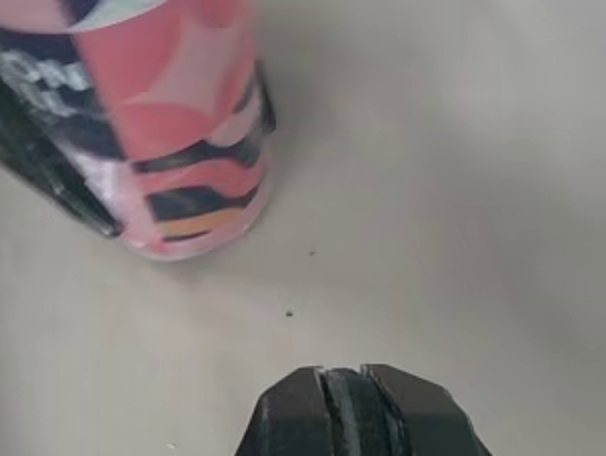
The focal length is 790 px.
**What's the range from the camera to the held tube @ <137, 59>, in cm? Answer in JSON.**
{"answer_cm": 15.4}

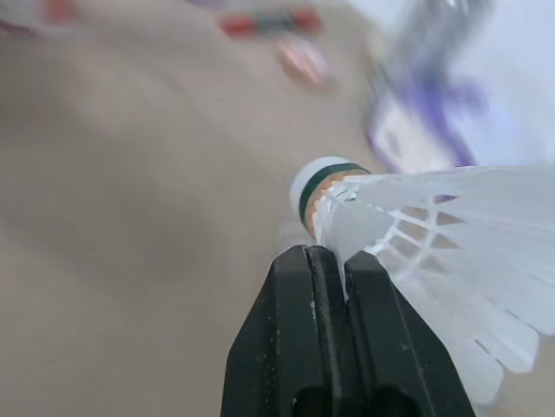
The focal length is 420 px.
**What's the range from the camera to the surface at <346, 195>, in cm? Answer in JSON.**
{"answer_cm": 10.9}

